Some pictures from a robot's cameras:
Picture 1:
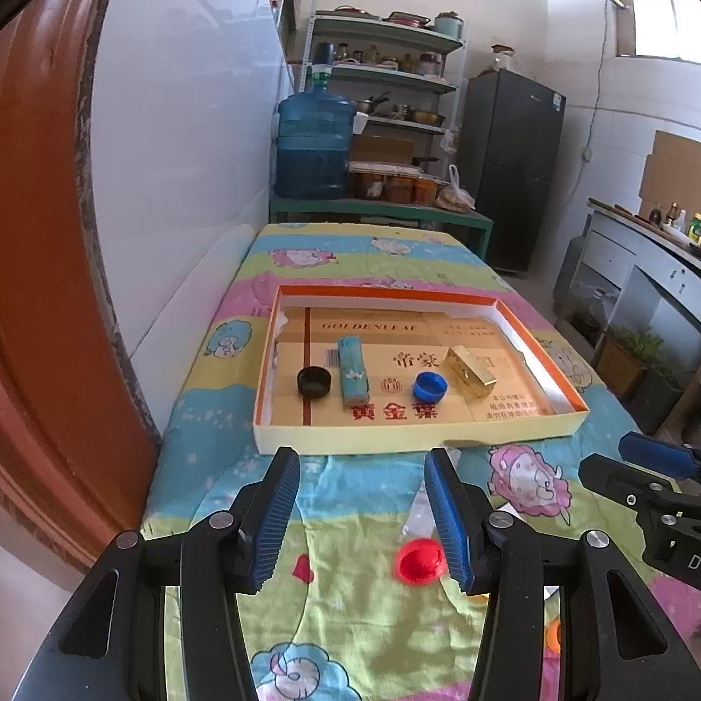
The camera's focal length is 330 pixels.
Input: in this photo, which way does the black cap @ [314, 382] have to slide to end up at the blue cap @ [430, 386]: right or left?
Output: right
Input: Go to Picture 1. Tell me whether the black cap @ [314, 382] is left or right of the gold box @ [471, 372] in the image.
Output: left
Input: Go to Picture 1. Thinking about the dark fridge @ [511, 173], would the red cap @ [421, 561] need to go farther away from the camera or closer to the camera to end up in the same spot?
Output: farther
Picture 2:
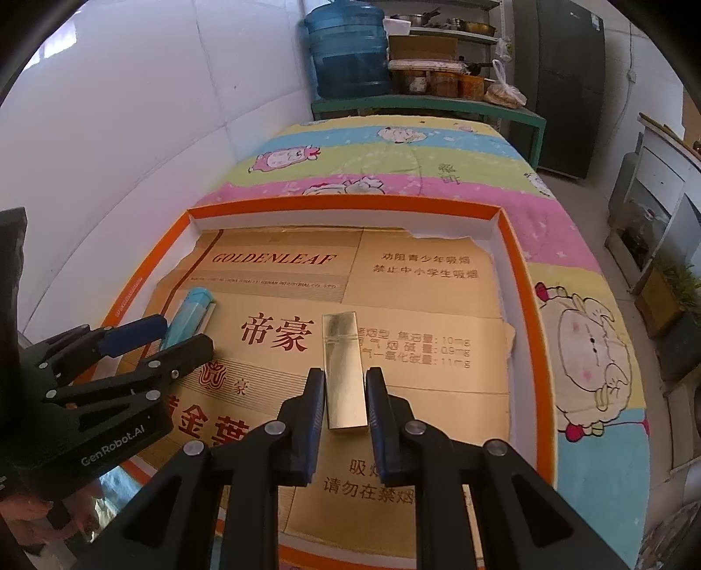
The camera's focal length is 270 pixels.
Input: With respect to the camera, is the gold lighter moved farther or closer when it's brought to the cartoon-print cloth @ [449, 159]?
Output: farther
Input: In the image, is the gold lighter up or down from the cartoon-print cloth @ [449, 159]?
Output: down
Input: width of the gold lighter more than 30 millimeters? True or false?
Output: False.
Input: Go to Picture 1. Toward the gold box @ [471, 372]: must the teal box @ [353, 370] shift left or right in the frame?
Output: right
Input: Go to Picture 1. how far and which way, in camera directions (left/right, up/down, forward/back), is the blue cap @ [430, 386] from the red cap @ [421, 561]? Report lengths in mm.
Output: 29 right; 100 up; 136 forward
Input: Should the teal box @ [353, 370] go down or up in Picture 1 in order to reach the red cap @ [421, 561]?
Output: down
